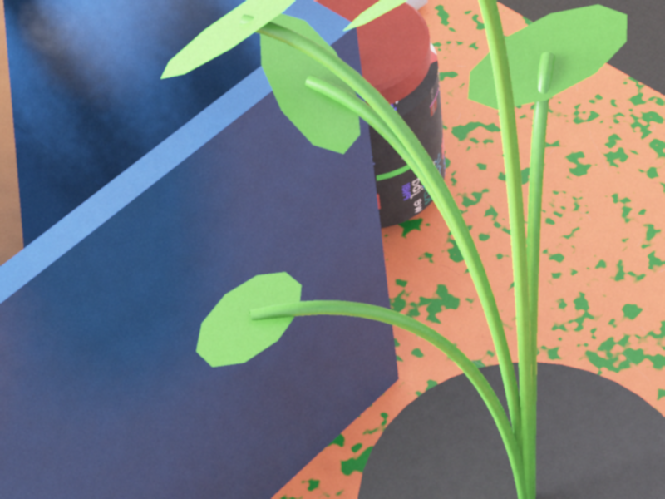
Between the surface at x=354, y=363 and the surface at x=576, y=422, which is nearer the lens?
The surface at x=576, y=422

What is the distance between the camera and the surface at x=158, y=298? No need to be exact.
55 cm

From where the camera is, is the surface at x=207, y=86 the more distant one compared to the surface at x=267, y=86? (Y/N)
Y

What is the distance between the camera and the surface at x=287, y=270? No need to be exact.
60 cm

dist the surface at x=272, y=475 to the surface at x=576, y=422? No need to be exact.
16 cm

